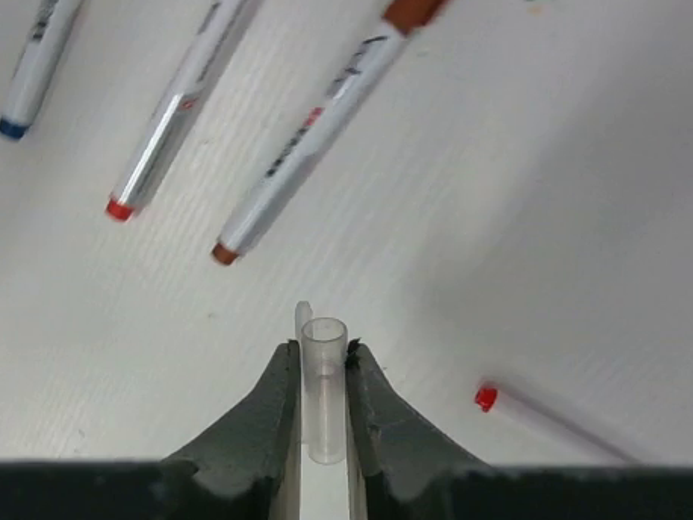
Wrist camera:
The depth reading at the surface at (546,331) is 21.3 cm.
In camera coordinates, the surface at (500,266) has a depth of 21.0 cm.
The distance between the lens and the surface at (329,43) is 19.8 cm.
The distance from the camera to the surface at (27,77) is 20.5 cm.
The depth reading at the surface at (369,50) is 18.9 cm.
